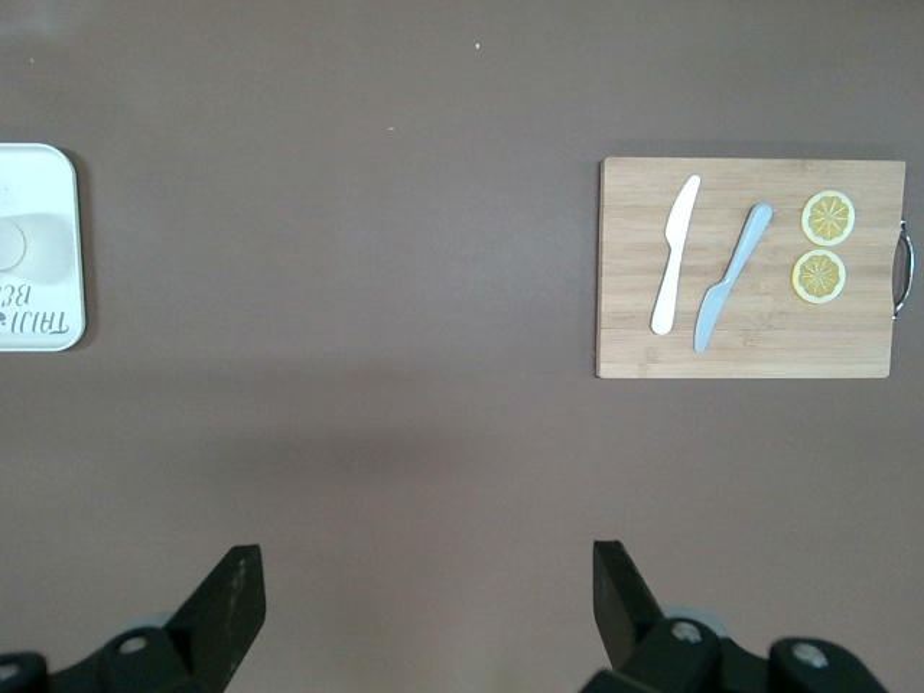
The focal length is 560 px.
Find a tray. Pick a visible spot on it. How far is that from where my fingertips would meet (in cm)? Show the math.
Where the fingertips would meet: at (428, 552), depth ≈ 16.4 cm
Tray: at (44, 309), depth ≈ 60.7 cm
Forward = object depth − fingertip depth = 60.7 − 16.4 = 44.3 cm
Right of the fingertips ≈ -45.1 cm
Down from the fingertips ≈ -10.3 cm
Distance = √(forward² + right² + down²) = √(44.3² + (-45.1)² + (-10.3)²) = 64.1 cm
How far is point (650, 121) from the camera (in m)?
0.603
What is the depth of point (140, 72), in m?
0.588
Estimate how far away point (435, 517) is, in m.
0.639
